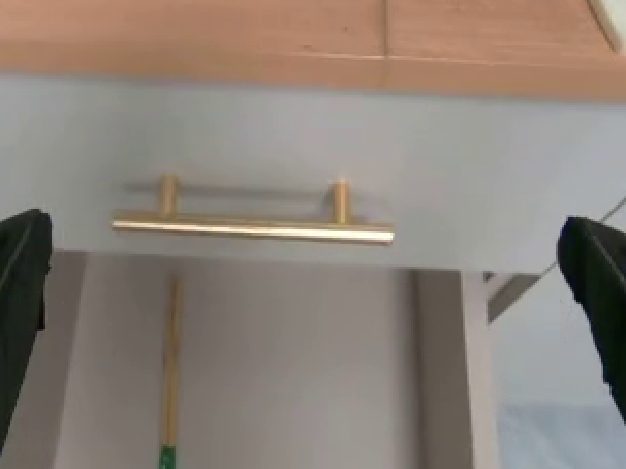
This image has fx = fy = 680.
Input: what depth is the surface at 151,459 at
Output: 22.4 in
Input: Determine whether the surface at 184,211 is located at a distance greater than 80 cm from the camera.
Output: no
